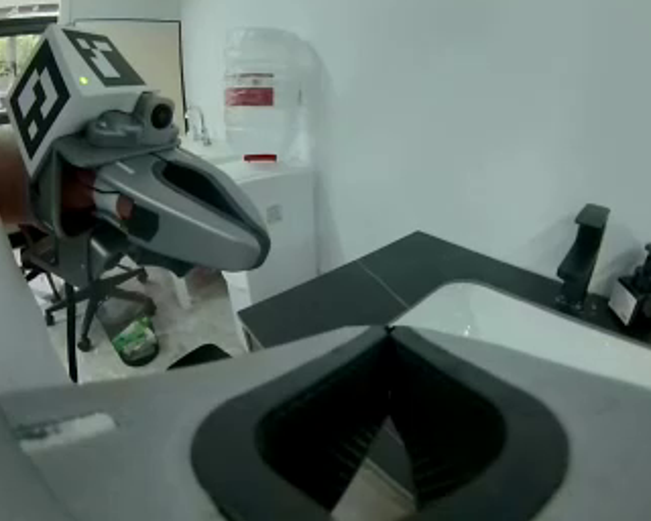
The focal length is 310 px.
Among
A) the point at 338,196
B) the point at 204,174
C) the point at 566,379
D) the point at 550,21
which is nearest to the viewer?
the point at 566,379

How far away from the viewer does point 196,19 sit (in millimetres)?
1691

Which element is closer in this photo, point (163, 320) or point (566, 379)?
point (566, 379)

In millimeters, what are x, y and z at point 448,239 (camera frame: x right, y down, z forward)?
(286, -42, 689)

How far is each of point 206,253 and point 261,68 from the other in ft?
2.770

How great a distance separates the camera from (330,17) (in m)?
0.727

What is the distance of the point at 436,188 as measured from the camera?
0.662m

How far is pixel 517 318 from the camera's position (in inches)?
19.49

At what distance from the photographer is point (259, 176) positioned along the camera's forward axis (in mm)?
925

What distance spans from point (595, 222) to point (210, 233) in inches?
18.94

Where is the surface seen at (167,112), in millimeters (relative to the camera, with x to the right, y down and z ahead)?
(-114, -94, 192)

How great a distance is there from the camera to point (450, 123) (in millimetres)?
568

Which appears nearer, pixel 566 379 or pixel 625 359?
pixel 566 379

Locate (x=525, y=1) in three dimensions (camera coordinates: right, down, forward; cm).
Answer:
(34.5, -44.5, 33.7)

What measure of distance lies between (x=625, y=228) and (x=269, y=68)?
0.968 m

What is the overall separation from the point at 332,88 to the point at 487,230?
608 mm

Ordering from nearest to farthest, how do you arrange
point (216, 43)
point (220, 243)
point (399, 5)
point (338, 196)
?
1. point (220, 243)
2. point (399, 5)
3. point (338, 196)
4. point (216, 43)

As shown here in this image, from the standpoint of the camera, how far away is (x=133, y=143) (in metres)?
0.175

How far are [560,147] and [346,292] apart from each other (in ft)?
1.529

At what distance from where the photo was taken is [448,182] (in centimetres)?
62.8

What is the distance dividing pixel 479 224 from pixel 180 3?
295.3 cm

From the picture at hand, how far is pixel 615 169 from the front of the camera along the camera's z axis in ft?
1.154
